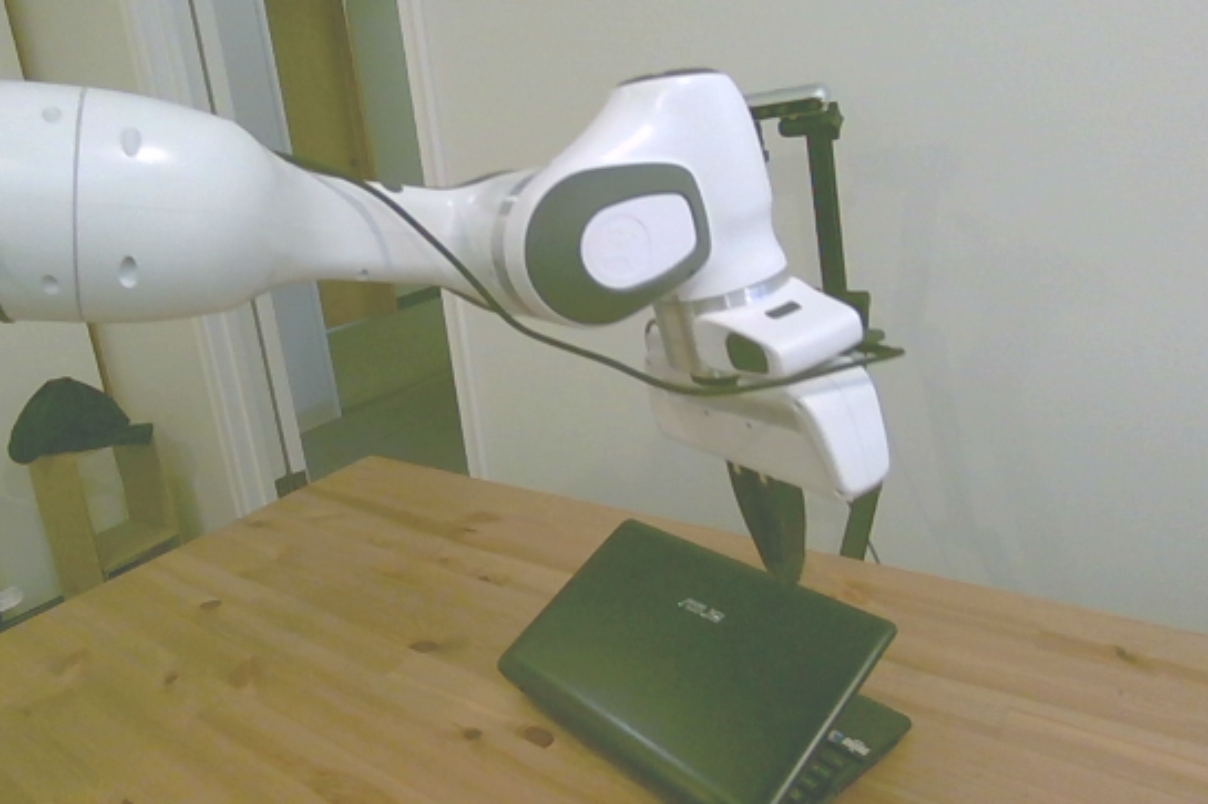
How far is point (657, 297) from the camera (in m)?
0.49
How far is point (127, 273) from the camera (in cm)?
38.2
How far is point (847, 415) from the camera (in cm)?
48.4
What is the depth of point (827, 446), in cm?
48.3
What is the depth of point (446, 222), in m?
0.56
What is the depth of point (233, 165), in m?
0.40
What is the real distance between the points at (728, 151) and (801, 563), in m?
0.29
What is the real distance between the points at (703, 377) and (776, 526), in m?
0.12
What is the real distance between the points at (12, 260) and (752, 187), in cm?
38.0
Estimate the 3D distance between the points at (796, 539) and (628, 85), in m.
0.32
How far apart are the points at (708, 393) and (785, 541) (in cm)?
11.2
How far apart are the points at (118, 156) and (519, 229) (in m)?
0.20
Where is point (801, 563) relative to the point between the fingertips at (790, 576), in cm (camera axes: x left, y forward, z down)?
-0.4, -1.1, -1.2
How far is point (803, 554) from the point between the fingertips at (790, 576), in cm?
2.3
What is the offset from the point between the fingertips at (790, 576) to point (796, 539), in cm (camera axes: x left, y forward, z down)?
0.2, -2.0, -3.0
